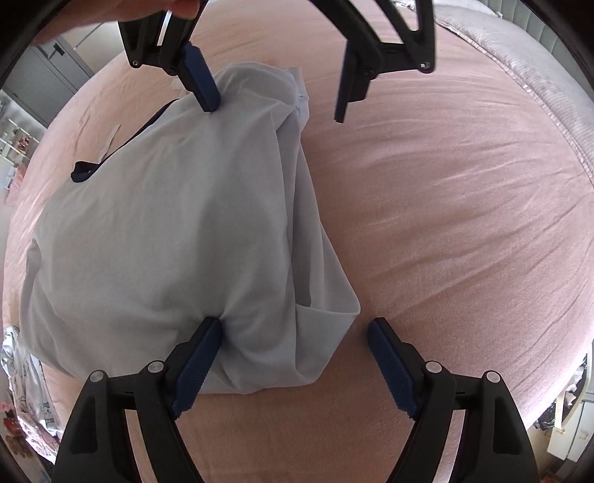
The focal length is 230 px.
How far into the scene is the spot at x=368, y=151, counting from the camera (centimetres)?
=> ~12.6 cm
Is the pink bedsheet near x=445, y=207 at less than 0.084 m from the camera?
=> no
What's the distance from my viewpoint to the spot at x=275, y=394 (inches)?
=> ~4.5 in
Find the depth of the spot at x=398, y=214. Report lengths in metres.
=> ~0.117 m
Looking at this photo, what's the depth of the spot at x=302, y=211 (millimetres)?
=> ~121 mm
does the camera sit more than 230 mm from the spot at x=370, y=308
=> no
